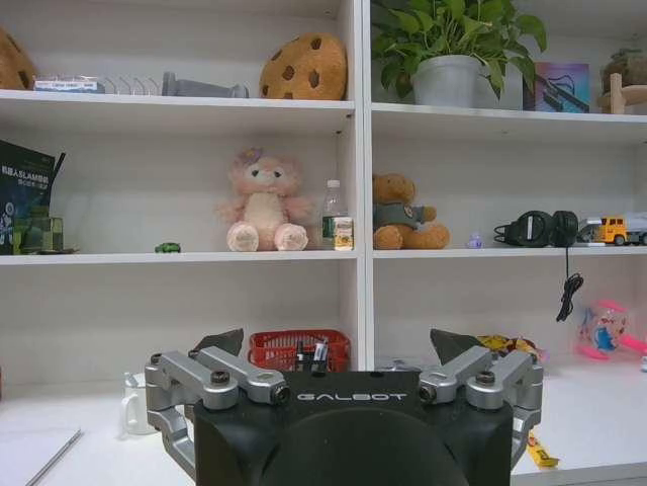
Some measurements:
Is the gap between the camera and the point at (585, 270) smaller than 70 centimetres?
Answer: No.
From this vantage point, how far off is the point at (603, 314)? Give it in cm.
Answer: 120.3 centimetres.
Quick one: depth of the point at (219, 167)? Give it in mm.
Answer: 1107 millimetres.
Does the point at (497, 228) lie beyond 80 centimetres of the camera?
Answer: Yes.
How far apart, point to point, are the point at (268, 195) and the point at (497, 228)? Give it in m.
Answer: 0.669 metres.
